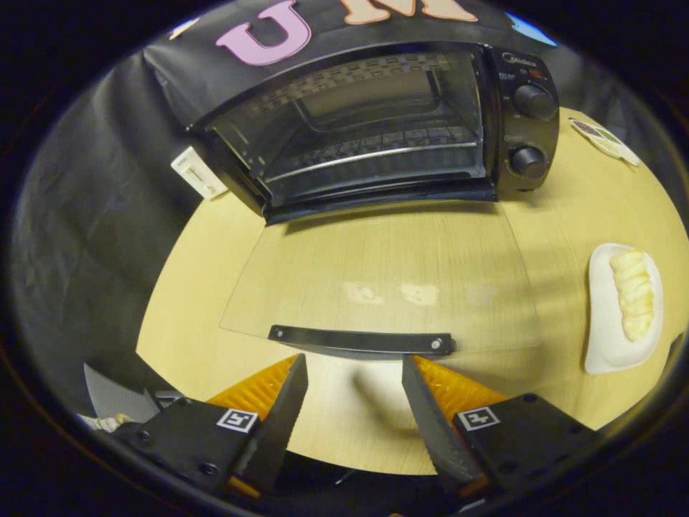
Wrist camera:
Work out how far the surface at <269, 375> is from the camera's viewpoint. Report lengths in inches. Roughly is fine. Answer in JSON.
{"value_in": 4}
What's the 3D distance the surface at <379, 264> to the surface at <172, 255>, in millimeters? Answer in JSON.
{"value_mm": 454}
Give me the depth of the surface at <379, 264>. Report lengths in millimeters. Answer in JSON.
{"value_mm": 219}
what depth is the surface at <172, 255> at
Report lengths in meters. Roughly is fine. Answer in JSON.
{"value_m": 0.41}
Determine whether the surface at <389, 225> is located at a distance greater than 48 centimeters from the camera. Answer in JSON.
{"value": false}
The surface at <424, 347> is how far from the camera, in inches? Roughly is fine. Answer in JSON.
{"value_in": 6}
